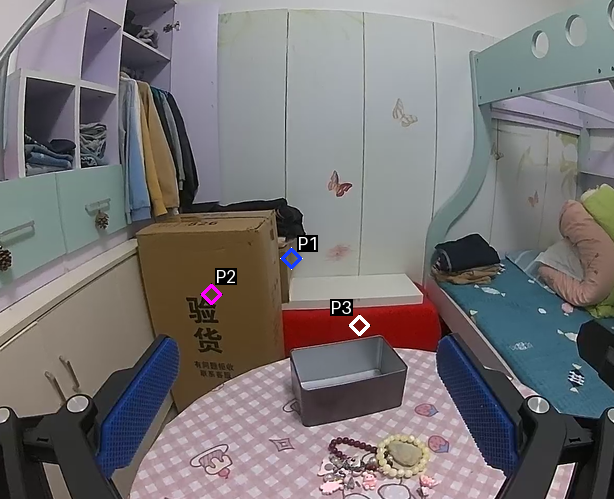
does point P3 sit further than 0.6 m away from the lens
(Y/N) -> Y
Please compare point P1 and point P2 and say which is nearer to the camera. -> point P2
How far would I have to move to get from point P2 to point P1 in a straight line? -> approximately 0.78 m
